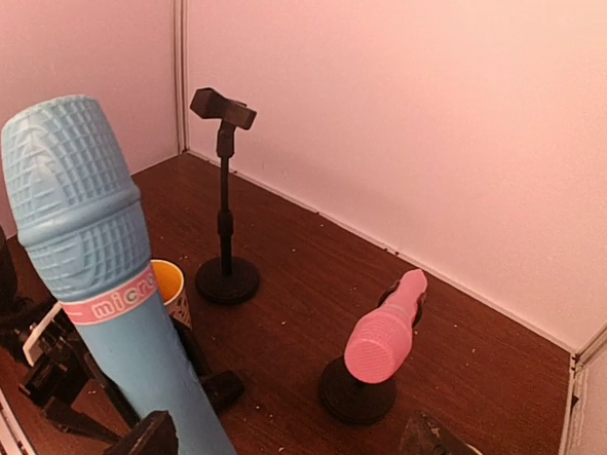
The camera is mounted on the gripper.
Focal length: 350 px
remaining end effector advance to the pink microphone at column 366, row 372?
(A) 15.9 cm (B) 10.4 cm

(B)

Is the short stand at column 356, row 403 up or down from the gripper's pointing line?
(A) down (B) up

(A)

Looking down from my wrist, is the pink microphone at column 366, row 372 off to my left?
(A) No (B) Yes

(A)

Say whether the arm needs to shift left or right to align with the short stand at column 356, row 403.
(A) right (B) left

(A)

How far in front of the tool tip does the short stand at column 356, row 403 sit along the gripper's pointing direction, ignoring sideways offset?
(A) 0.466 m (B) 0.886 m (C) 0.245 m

(C)

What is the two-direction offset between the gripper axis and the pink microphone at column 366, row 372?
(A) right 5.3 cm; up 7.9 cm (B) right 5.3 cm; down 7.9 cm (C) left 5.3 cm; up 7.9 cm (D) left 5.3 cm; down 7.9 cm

(B)

